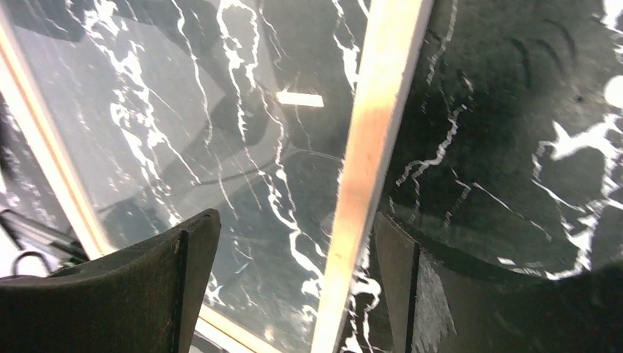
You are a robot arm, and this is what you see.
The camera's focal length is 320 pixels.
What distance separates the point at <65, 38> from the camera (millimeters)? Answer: 225
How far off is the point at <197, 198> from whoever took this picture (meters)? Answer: 0.249
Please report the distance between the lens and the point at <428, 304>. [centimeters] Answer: 8.3
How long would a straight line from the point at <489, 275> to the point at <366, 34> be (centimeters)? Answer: 9.8
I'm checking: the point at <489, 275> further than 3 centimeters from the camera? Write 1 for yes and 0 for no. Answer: 1
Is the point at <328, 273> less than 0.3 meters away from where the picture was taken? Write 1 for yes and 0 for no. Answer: 1
